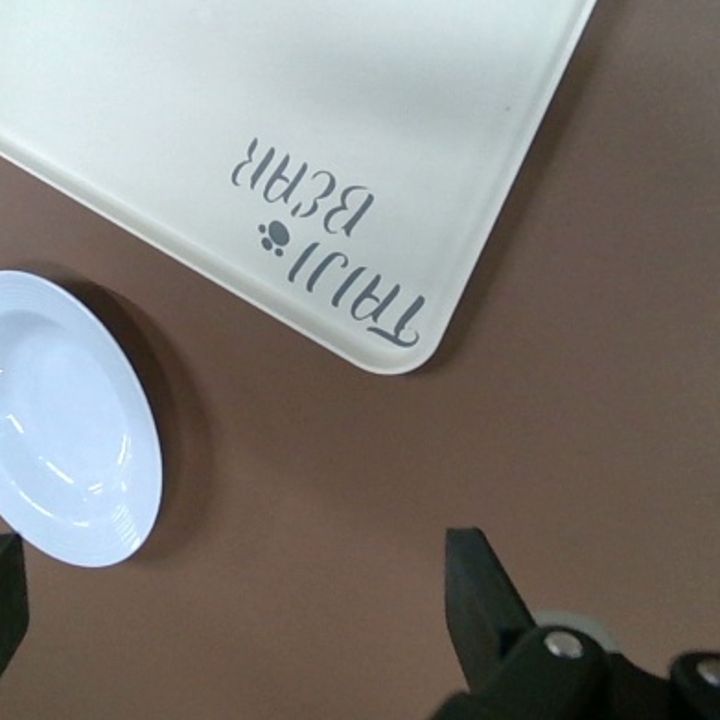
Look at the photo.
- What's the spacing between the jaw tips and the tray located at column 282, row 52? Round it.
- around 27 centimeters
- left/right distance from the fingertips to the plate located at column 45, row 396
Round it.
- left by 16 centimeters
- Would moving the gripper 18 centimeters in its pointing direction leave it still before the plate located at column 45, row 396?
- yes
